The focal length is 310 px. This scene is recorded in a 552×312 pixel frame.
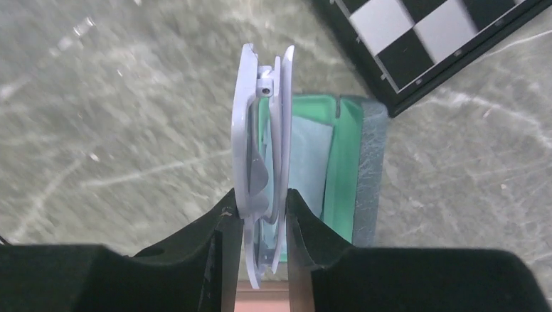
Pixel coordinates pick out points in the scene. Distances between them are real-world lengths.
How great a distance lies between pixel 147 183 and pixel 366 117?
0.209m

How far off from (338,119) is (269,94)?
0.167 m

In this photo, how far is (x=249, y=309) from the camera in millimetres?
298

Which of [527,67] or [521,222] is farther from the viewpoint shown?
[521,222]

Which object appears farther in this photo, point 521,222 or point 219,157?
point 521,222

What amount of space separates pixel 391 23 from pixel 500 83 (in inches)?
4.73

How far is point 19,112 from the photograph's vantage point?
0.268 m

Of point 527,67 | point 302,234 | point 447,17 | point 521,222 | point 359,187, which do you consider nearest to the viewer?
point 302,234

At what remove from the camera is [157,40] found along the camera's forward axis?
0.830ft

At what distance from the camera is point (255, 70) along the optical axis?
3.64 inches

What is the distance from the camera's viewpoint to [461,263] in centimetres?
3.2

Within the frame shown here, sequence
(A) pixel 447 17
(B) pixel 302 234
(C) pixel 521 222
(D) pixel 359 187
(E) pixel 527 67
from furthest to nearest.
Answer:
(C) pixel 521 222
(E) pixel 527 67
(A) pixel 447 17
(D) pixel 359 187
(B) pixel 302 234

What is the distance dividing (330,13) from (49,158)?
0.277 meters

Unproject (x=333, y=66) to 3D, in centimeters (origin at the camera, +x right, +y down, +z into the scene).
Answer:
(4.8, -7.6, 26.1)

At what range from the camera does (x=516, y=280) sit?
0.031m

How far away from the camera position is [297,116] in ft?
0.867

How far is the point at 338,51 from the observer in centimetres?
25.8

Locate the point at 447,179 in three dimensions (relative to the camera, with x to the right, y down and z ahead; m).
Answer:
(0.164, 0.022, 0.294)

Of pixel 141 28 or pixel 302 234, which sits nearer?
pixel 302 234

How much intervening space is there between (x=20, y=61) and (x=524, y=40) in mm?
424

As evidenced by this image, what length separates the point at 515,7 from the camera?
0.230m

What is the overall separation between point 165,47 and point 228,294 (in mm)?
218

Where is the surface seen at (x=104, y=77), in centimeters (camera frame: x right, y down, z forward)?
(-14.6, -6.7, 26.1)
